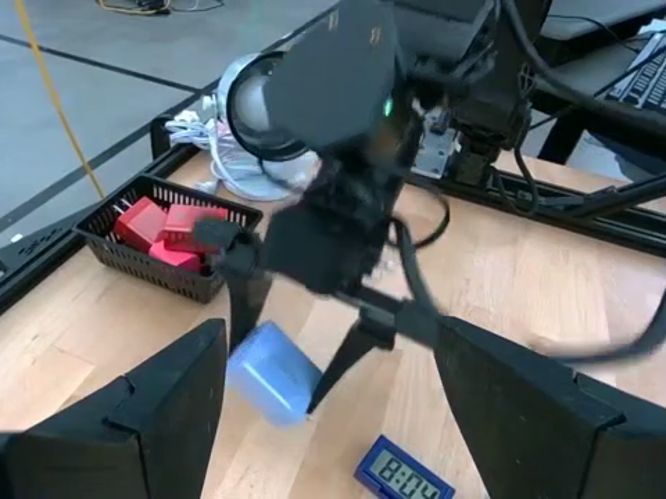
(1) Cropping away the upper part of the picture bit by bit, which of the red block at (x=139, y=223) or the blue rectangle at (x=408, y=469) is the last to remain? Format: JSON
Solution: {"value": "the blue rectangle"}
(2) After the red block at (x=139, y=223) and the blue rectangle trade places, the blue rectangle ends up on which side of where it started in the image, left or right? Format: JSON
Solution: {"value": "left"}
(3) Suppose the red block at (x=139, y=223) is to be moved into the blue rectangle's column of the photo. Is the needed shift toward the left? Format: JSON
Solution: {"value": "no"}
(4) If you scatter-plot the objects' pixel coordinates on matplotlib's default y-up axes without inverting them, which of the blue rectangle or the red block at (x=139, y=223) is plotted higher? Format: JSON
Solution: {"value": "the blue rectangle"}
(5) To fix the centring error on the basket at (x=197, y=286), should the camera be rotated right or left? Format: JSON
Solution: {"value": "left"}
